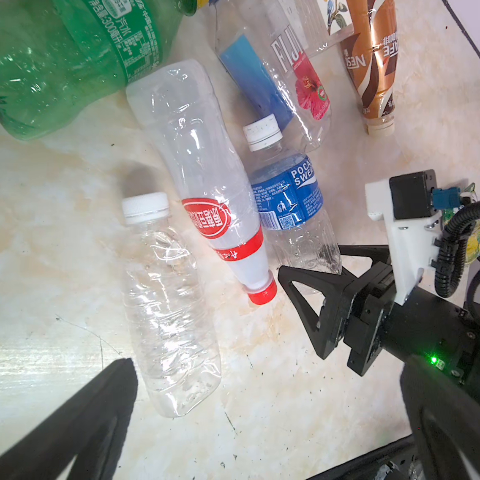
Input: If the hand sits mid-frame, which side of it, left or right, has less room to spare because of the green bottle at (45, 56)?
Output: Left
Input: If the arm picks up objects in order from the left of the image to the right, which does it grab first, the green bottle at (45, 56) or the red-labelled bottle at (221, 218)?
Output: The green bottle
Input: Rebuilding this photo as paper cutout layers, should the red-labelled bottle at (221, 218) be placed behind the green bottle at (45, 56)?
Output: Yes
